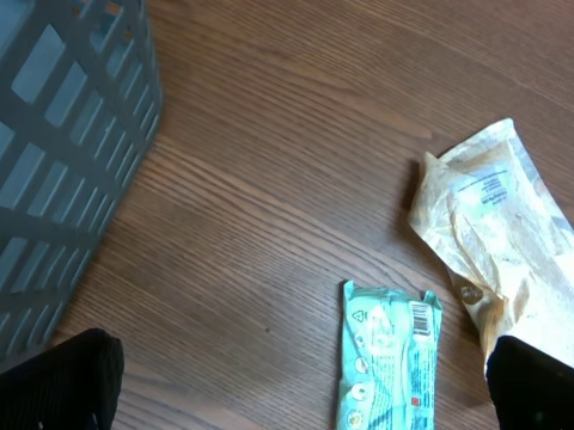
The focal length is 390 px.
Q: Is the gap between the camera and the spot at [348, 369] smaller than 22 cm?
A: No.
Q: camera-to-spot at [121, 207] minus camera-to-spot at [127, 114], in centimeters?
A: The gap is 8.5 cm.
Q: Estimate depth: the spot at [339, 372]. Give it in centimeters.
A: Roughly 30.5 cm.
Q: quick q: the spot at [211, 26] under 20 cm from the cam?
A: No.
Q: How far from the camera would you say the spot at [397, 177] is, in centimeters?
A: It's 33.9 cm away.
Q: What's the distance to the spot at [200, 350] from the camera position, in centimeters?
A: Around 30.1 cm.
Q: I'd like to know the distance between the spot at [348, 369] and the spot at [339, 372]. Give it in centimeters.
A: The distance is about 2.0 cm.
